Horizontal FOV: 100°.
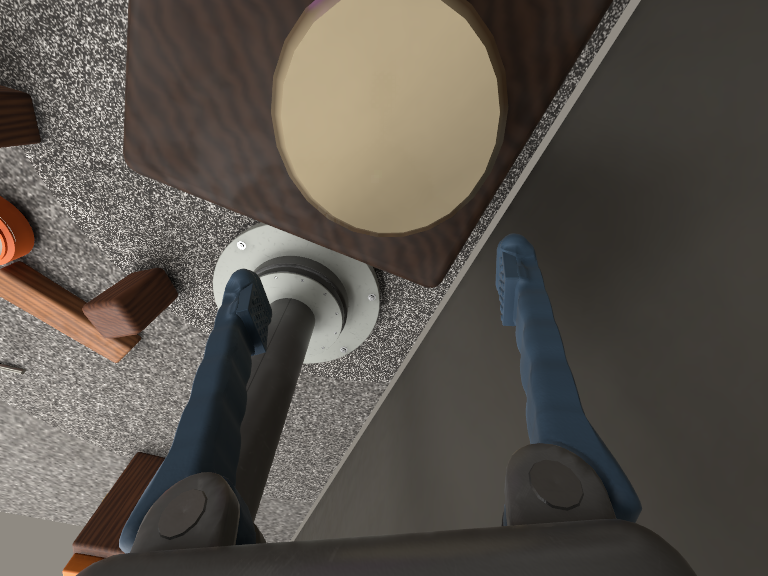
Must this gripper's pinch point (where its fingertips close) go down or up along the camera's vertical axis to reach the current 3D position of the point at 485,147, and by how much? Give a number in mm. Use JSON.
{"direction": "up", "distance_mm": 54}

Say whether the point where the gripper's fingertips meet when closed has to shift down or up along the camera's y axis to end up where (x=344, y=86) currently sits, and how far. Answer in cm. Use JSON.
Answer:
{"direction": "up", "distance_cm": 7.3}

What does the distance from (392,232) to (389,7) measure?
0.08 meters

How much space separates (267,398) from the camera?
645mm

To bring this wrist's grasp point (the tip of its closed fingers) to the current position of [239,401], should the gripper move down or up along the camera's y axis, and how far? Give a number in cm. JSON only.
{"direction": "down", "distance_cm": 4.6}

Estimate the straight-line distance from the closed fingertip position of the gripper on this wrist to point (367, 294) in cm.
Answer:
86.8

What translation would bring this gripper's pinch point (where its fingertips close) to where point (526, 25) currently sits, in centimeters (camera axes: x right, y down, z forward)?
(8.6, -14.7, 1.1)

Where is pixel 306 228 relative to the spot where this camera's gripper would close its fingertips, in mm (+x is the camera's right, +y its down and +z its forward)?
(-57, -40, 72)

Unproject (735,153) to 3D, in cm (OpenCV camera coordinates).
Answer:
(45.8, -17.5, 41.9)

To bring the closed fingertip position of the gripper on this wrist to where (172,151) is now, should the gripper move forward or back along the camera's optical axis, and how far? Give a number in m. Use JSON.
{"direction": "forward", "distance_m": 0.045}

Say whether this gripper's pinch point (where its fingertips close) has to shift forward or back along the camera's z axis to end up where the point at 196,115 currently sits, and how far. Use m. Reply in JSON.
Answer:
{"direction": "forward", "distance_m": 0.034}

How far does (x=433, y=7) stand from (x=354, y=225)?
86 millimetres

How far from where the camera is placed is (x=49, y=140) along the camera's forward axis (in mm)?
856

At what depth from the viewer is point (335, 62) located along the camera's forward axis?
0.402 feet

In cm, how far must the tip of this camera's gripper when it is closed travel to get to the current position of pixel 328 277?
79.8

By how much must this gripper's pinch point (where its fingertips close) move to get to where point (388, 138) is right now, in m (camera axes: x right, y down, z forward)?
(0.005, -0.057, -0.041)

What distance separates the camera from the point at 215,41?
191 millimetres

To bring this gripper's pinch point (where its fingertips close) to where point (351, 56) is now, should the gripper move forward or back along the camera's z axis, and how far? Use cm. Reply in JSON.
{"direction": "back", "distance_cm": 5.5}

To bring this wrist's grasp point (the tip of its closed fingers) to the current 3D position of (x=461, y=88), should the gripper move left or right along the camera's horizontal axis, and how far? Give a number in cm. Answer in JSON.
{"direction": "right", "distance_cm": 3.3}

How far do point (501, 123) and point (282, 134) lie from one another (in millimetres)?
94
